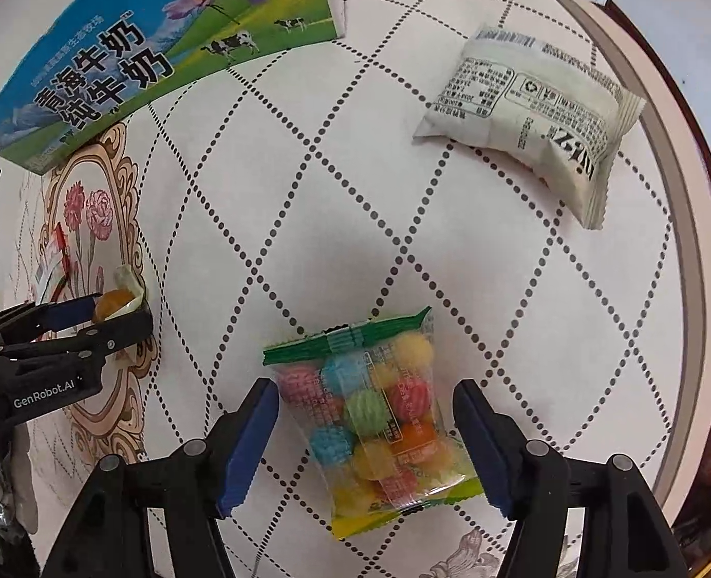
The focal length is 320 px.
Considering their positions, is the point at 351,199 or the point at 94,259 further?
the point at 94,259

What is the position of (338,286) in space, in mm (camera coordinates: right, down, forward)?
(-7, -1, 132)

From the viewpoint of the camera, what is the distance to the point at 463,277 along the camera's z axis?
121 millimetres

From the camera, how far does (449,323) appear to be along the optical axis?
121 mm

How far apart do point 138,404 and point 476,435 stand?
0.207 metres

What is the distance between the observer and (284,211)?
5.46 inches

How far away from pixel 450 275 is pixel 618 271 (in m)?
0.080

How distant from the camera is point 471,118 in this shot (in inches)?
4.54

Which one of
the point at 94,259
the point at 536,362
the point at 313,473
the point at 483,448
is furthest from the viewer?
the point at 94,259

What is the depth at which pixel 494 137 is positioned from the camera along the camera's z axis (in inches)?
4.47

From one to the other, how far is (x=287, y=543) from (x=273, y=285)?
0.498 feet

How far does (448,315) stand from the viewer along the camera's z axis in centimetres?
12.1

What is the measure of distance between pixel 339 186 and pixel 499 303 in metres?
0.083

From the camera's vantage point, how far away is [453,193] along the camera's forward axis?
0.124 metres

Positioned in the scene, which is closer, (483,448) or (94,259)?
(483,448)

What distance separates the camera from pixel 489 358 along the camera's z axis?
0.380 feet

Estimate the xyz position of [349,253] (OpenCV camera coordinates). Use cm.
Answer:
(-0.2, -1.5, 13.2)

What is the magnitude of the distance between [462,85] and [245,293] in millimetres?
140

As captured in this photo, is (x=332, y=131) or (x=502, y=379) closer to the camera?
(x=502, y=379)

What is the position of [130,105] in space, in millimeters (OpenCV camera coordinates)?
(-174, -144, 168)

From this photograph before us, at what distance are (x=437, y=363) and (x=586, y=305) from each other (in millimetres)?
70

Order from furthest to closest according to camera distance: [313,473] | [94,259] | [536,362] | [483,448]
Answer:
[94,259], [313,473], [536,362], [483,448]

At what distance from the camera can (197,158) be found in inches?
6.03
